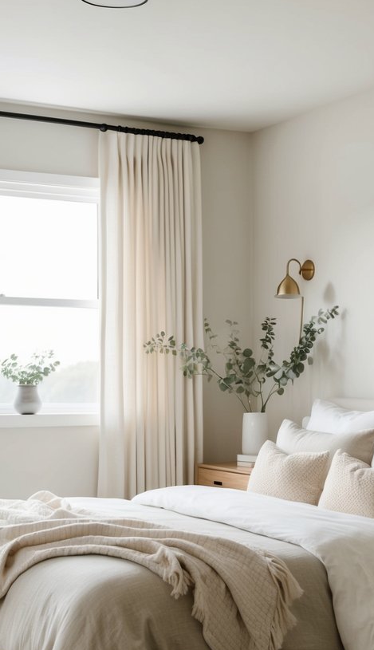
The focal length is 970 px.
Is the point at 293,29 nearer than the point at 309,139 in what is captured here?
Yes

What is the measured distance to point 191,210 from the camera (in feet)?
19.4

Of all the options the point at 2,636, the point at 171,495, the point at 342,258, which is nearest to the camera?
the point at 2,636

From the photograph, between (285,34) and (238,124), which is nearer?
(285,34)

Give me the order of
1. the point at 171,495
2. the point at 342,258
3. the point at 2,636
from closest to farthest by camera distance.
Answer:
1. the point at 2,636
2. the point at 171,495
3. the point at 342,258

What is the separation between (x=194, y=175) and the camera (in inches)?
234

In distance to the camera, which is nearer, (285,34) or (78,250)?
(285,34)

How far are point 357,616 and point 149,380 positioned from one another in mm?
2898

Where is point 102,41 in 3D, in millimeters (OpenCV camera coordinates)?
(-375, -1264, 4403)

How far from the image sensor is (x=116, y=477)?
5573mm

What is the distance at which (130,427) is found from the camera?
5642mm

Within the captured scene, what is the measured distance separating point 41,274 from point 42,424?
2.86 feet

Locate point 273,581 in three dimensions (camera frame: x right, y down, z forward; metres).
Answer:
(0.26, 0.77, 2.87)

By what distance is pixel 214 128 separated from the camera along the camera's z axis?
19.9 ft

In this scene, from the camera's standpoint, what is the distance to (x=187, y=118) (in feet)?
19.1

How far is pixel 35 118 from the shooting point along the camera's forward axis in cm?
555

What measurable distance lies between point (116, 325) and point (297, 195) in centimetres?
131

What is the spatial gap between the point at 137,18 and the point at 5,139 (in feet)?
5.33

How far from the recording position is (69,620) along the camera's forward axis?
2631 millimetres

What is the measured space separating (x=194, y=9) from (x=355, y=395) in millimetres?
2190

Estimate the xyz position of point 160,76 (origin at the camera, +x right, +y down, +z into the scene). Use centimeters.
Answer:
(-13, -125, 497)

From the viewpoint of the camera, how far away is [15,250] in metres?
5.61

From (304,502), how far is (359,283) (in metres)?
1.56
